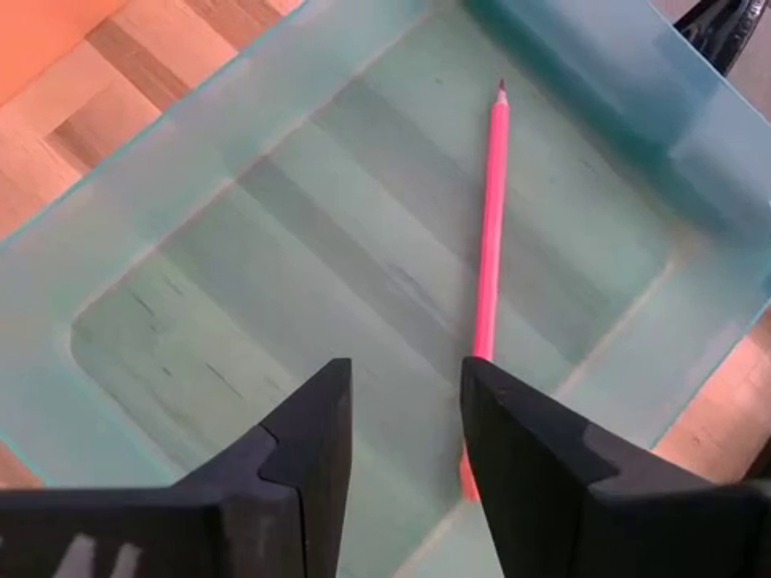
you're the gripper. is the mint bin @ column 715, row 177 less than 9cm from your fingertips? (Y/N)
Answer: N
